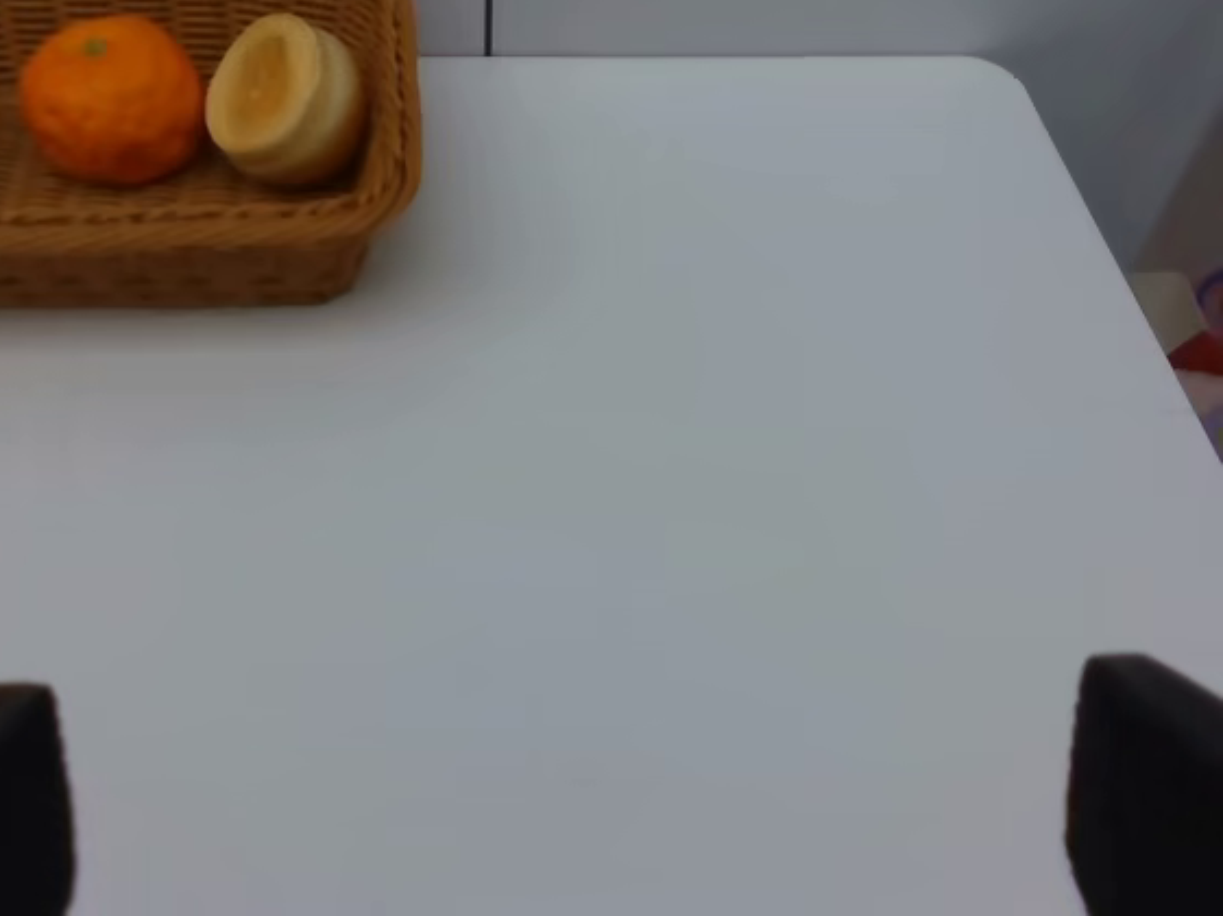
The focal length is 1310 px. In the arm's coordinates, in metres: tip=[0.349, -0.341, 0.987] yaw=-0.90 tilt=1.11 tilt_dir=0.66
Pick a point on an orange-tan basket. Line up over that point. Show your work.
Orange-tan basket: pixel (114, 258)
Spot straight below the gripper: below the image
Gap right in the image ≈ -0.156 m
Gap up in the image ≈ 0.323 m
Image right, in the arm's axes = (cos(yaw), sin(yaw)) = (cos(-0.90), sin(-0.90)) = (0.622, -0.783)
Image up, in the arm's axes = (-sin(yaw), cos(yaw)) = (0.783, 0.622)
Move = gap right × image right + gap up × image up = -0.156 × (0.622, -0.783) + 0.323 × (0.783, 0.622) = (0.156, 0.323) m
New position = tip + move = (0.349, -0.341) + (0.156, 0.323) = (0.505, -0.018) m
Distance to move = √(0.156² + 0.323²) = 0.359 m
Lined up before moving (within 0.02 m)? 0.359 ≥ 0.02, so no
